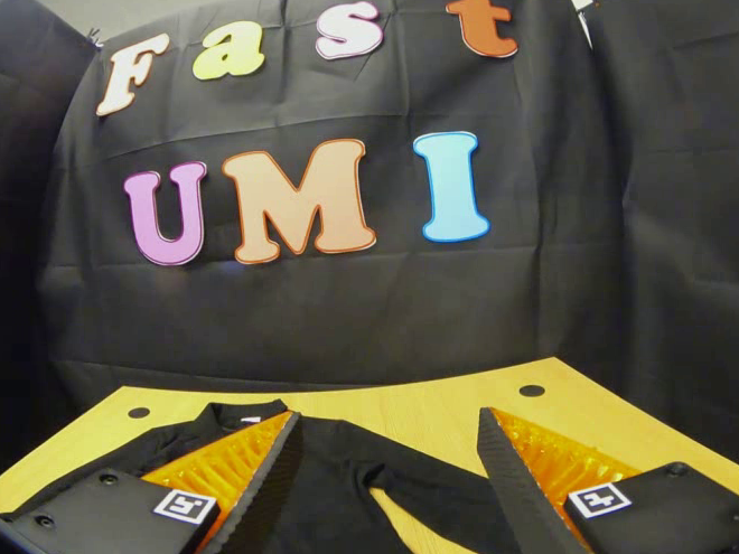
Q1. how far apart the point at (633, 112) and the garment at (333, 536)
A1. 126.5 centimeters.

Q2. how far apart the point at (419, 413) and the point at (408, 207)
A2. 52.1 centimeters.

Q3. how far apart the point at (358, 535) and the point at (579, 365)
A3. 80.6 centimeters.

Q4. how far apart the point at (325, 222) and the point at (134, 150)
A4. 64.4 centimeters.

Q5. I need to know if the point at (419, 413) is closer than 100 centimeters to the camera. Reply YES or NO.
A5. YES.

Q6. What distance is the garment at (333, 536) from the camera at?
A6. 32.2 centimeters.

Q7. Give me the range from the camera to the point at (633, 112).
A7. 75.8 centimeters.

